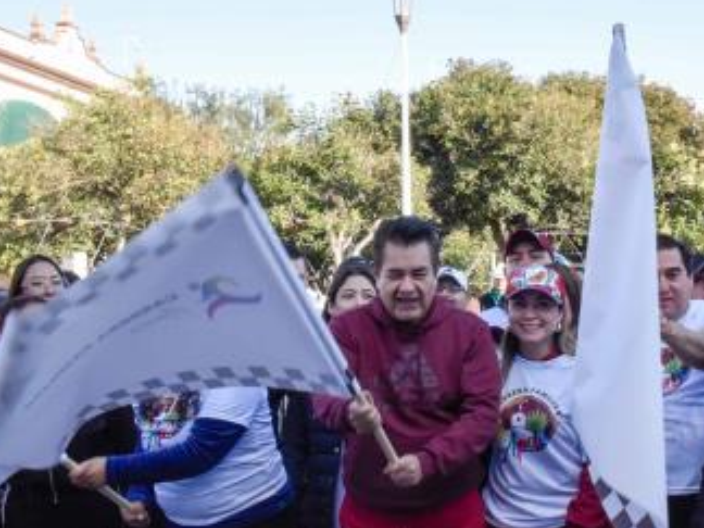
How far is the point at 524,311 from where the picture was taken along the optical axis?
4.78m

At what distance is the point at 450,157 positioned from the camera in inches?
1320

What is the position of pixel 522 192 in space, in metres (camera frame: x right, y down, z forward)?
(4.31, -1.82, 32.19)

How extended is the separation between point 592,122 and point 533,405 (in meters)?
32.2

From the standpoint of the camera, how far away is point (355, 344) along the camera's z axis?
14.7ft

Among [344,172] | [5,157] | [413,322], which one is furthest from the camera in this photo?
[5,157]

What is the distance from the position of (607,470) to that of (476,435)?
565mm

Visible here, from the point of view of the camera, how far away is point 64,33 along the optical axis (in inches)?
1861

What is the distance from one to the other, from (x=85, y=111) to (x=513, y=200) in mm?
10801

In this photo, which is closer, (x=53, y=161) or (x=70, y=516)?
(x=70, y=516)

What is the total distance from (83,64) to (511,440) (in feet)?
145

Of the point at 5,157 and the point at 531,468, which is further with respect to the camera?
the point at 5,157

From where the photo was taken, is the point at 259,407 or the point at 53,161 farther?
the point at 53,161

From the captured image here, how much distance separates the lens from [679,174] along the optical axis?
3167 cm

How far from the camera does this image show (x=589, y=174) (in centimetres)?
3232

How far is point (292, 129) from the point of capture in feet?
99.6

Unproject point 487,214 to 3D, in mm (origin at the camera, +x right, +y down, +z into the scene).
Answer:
(3498, -1290, 32843)

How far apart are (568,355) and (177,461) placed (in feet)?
4.86

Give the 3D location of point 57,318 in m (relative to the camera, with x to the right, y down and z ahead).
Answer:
(-0.74, 0.14, 3.36)

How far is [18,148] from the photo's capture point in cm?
3322

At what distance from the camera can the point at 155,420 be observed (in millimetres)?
4999

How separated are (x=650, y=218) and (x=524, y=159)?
28.4m

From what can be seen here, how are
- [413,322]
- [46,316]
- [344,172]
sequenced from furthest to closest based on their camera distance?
[344,172], [413,322], [46,316]
